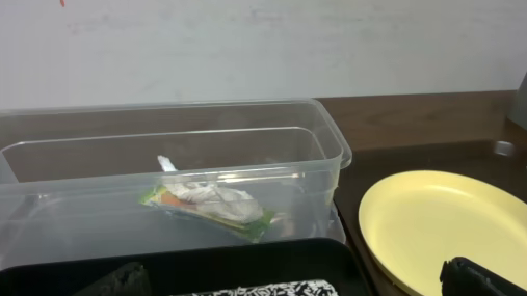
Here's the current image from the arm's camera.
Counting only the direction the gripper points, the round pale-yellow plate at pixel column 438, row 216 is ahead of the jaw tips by 8.6 in.
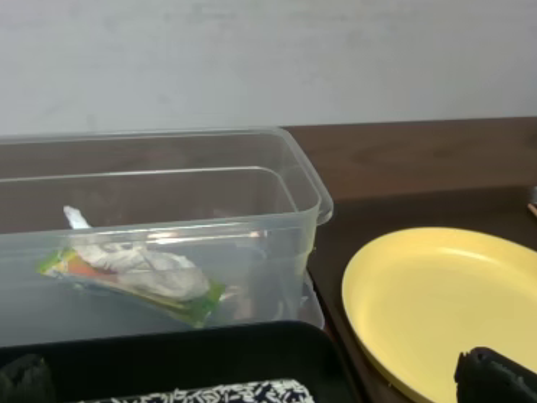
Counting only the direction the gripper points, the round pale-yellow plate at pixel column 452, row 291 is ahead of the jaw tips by 8.6 in.
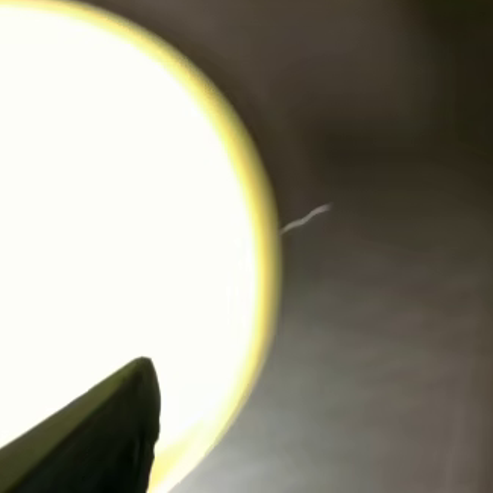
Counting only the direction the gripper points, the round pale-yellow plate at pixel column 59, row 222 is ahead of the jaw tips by 3.8 in.
